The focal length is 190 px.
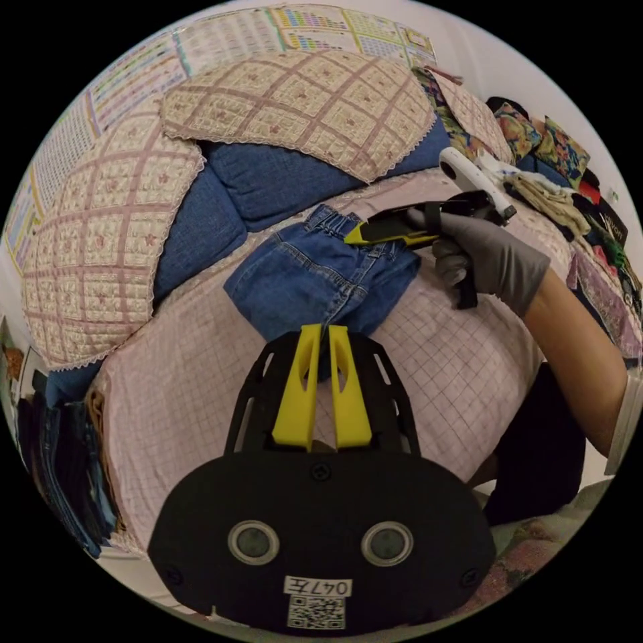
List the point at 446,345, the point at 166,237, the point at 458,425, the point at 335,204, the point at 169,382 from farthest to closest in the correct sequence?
the point at 335,204 > the point at 166,237 > the point at 169,382 > the point at 446,345 > the point at 458,425

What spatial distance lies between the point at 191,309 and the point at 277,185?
1.967 ft

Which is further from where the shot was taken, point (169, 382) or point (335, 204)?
point (335, 204)

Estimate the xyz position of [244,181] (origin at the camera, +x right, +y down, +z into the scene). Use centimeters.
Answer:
(-32.7, -60.8, 60.8)

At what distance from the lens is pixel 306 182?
2.191 ft

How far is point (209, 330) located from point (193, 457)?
0.356 meters

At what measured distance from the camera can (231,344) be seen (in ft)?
1.530

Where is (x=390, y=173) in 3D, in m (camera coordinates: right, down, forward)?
(0.367, -0.840, 0.791)

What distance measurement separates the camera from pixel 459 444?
0.258 metres

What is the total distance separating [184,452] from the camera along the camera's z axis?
331mm

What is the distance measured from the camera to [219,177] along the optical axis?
1.905ft

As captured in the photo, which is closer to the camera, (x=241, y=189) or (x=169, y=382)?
(x=169, y=382)

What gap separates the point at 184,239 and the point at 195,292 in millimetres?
223

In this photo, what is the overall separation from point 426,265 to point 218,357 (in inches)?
24.36

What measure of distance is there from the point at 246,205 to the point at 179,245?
32.9cm

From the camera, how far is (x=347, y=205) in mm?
716

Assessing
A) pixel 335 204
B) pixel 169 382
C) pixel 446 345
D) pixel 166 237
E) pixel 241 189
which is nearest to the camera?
pixel 446 345

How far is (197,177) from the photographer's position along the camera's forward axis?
0.512 metres

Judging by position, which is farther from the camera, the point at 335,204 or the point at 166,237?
the point at 335,204

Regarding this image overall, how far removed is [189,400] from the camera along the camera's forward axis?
40.3 centimetres

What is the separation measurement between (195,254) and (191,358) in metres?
0.443

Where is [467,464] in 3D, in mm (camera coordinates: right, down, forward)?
(274, 260, 235)

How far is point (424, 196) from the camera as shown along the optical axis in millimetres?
676
